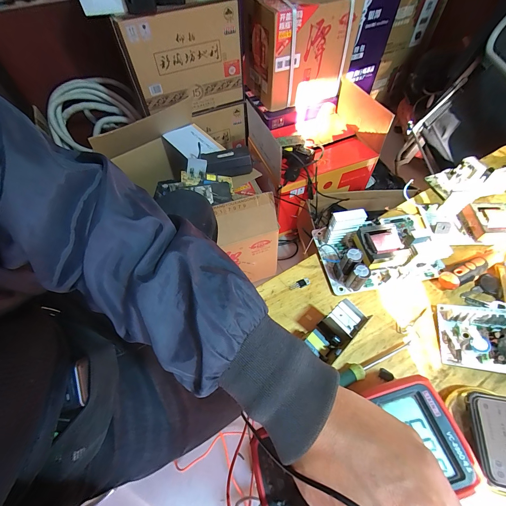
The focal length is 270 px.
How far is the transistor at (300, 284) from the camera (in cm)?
37.2
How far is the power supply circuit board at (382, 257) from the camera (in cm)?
37.2
